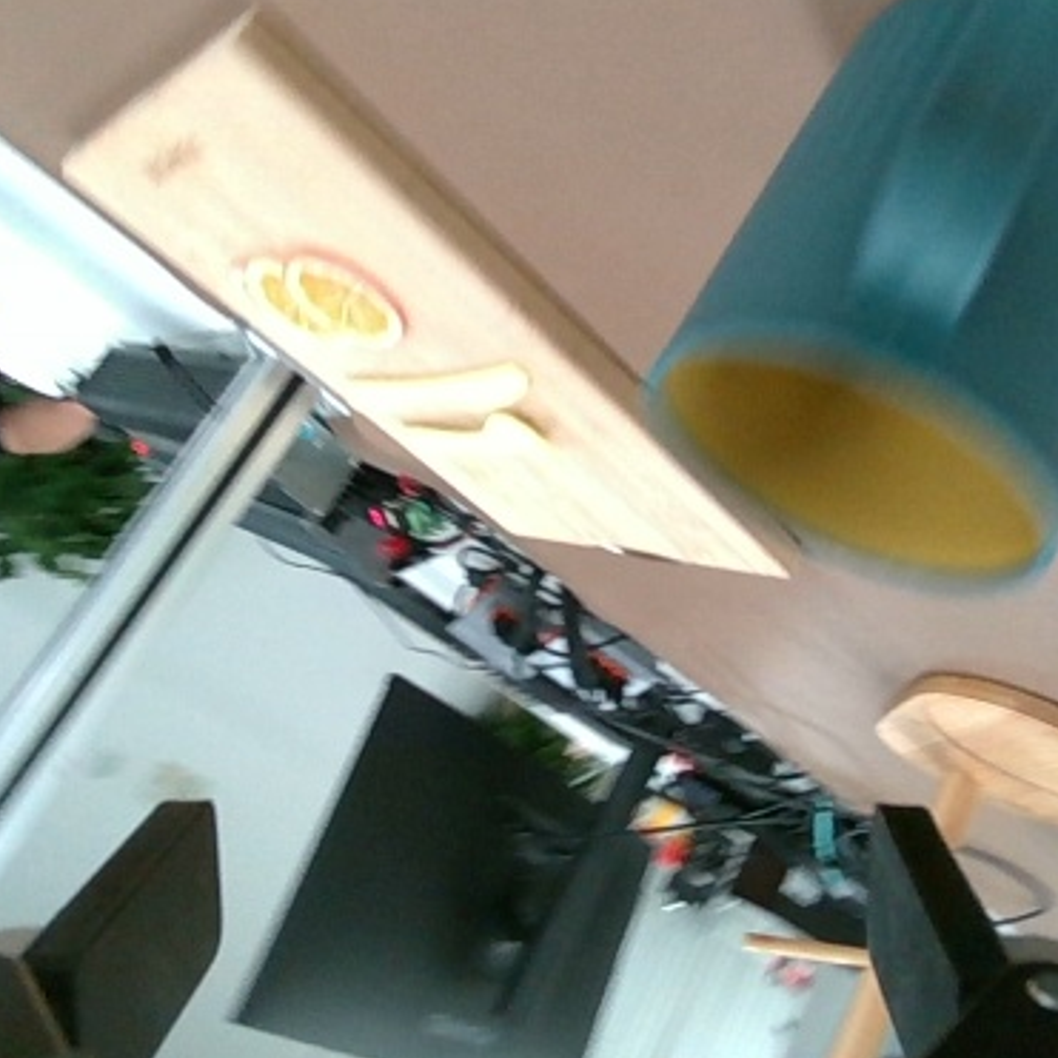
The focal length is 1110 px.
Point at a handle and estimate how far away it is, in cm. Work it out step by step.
Pixel: (956, 181)
Edge pixels: (933, 89), (1044, 140)
Apparent size = √((1044 − 933)² + (140 − 89)²) = 122 px
Physical size ≈ 2.0 cm
Depth = focal length × physical size ÷ apparent size = 1110 × 2.0 ÷ 122 = 18.2 cm
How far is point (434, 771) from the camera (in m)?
1.098
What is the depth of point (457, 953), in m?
1.113
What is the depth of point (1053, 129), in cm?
19.3
